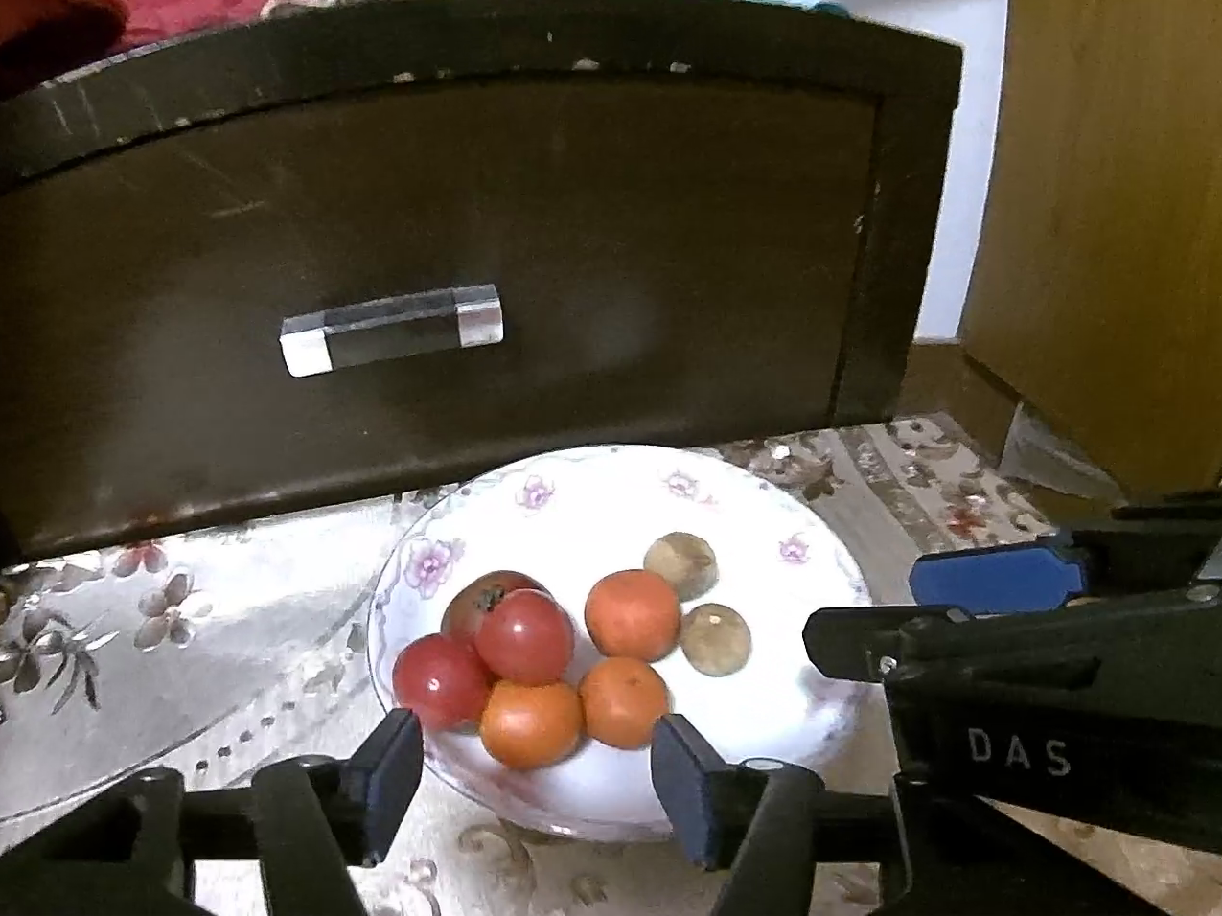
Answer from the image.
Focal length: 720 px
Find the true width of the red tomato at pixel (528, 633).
approximately 2.8 centimeters

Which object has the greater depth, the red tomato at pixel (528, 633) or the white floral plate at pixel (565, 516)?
the white floral plate

